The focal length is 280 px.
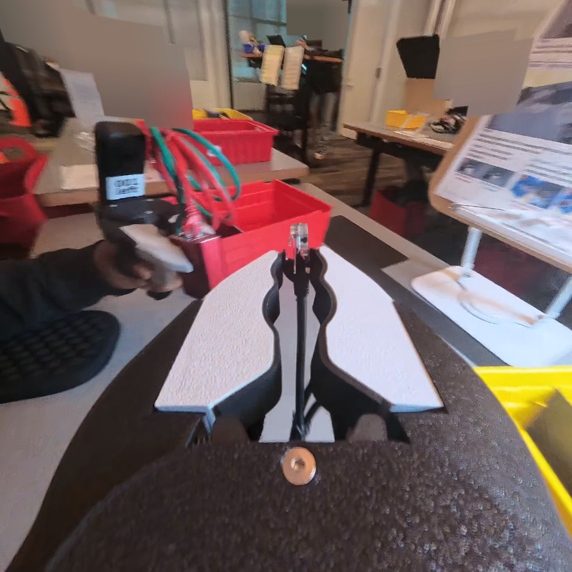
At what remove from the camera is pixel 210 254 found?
243mm

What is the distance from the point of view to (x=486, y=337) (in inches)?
16.49

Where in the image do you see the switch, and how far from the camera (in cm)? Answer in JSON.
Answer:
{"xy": [198, 256], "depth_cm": 24.4}

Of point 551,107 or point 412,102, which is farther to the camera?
point 412,102

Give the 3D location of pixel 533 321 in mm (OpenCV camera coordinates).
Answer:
(411, 56, 441)

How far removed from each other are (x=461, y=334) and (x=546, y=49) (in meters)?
0.412

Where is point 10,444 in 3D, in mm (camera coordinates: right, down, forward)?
(-275, 157, 301)

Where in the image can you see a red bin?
(276, 217)

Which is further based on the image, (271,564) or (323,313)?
(323,313)

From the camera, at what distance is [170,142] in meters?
0.246

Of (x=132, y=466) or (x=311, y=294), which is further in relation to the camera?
(x=311, y=294)

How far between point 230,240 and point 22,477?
33.6cm

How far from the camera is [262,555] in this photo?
4.2 centimetres

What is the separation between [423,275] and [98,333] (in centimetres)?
56.3

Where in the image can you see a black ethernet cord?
[300,335]

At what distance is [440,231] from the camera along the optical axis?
2.227m

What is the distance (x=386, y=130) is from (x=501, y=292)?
6.454ft

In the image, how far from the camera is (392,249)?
0.627m

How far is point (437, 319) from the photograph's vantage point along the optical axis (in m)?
0.453

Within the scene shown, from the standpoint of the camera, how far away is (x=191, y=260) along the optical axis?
0.835 feet
